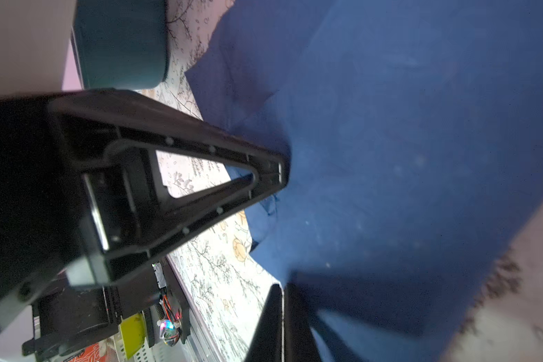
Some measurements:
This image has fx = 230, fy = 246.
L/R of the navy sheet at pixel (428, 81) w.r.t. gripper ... Right
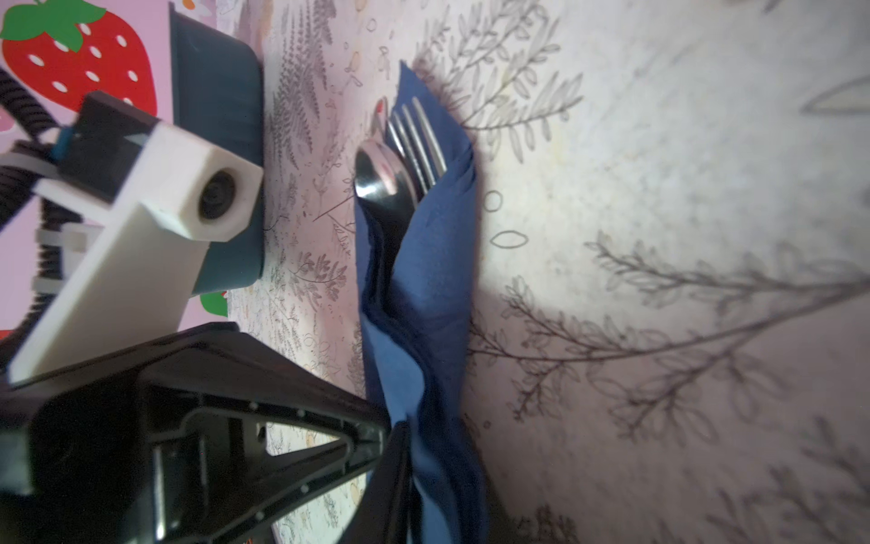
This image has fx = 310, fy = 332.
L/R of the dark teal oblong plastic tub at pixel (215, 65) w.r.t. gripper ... Left
